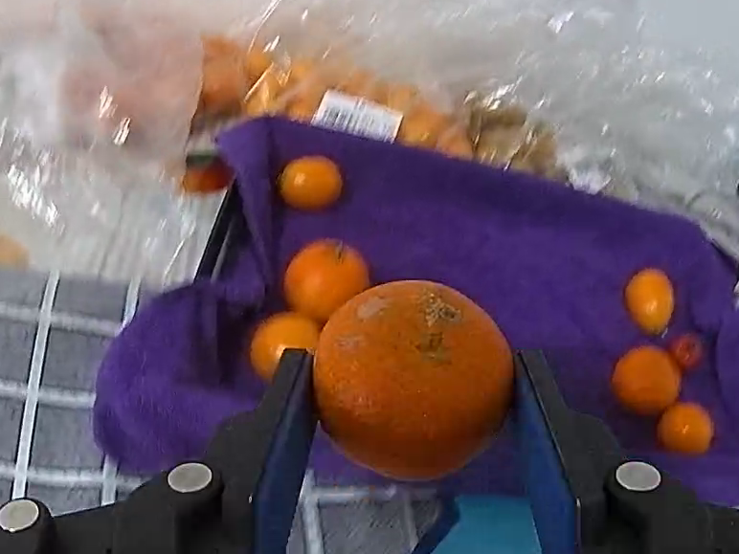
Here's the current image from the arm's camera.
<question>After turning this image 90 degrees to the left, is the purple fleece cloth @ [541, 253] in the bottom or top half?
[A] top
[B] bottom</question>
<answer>[A]</answer>
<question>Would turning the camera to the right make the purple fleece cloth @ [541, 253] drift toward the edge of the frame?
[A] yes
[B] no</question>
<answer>[B]</answer>
